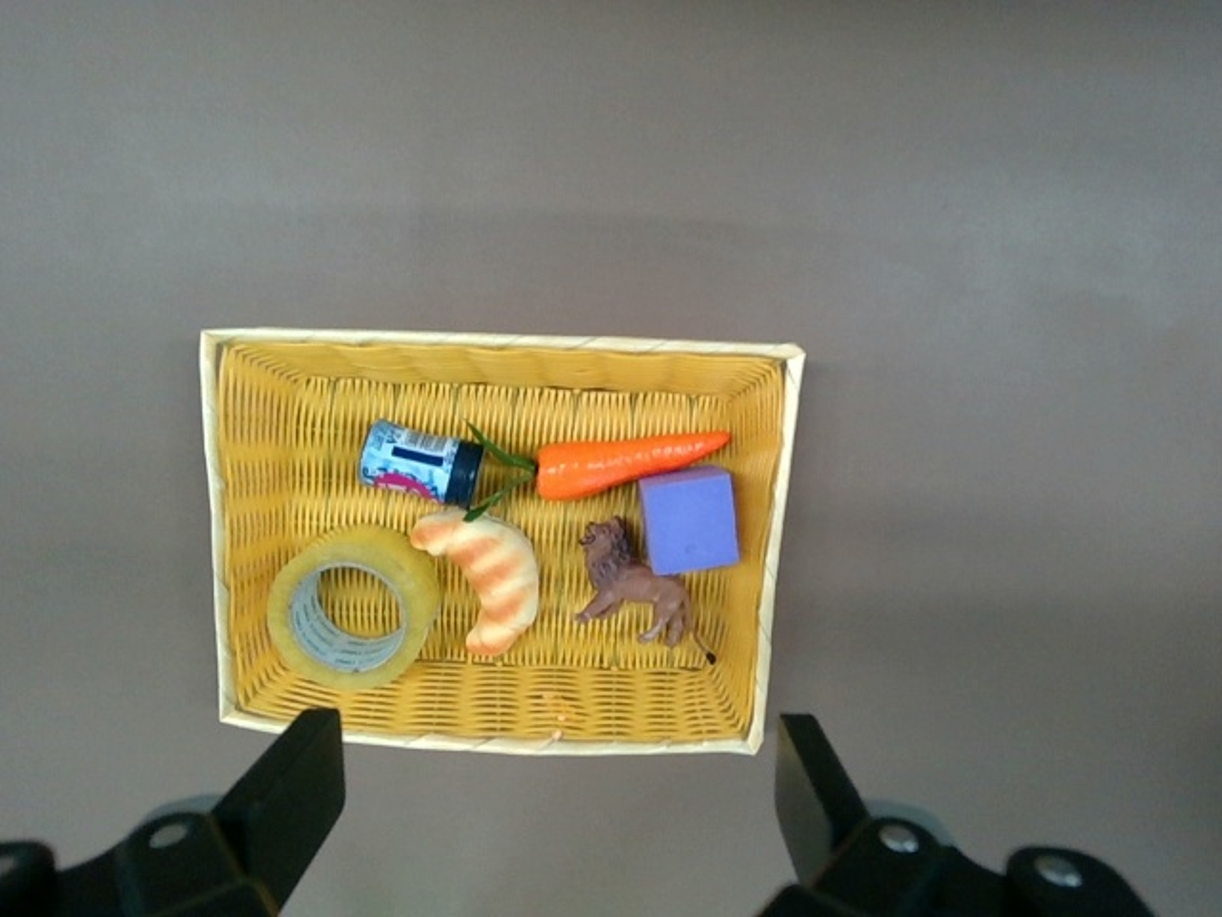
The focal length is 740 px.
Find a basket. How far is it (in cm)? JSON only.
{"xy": [294, 400], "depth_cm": 54.0}
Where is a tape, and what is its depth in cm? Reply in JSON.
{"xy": [333, 658], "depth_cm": 53.6}
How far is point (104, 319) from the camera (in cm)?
52.8
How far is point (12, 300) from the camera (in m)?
0.525
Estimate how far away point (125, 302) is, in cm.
52.7
